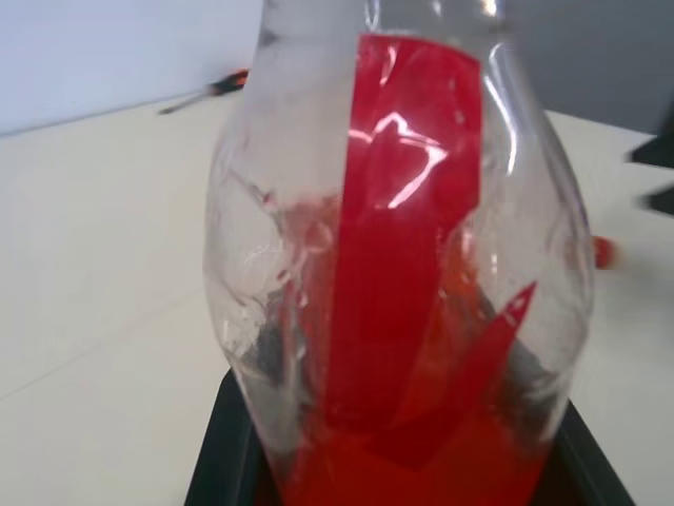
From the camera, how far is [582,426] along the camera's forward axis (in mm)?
69

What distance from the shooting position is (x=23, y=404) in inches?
8.81

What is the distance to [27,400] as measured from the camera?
0.740ft

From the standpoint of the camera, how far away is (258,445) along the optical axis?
63 millimetres

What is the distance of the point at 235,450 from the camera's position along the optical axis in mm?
62

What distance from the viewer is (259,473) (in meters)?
0.059
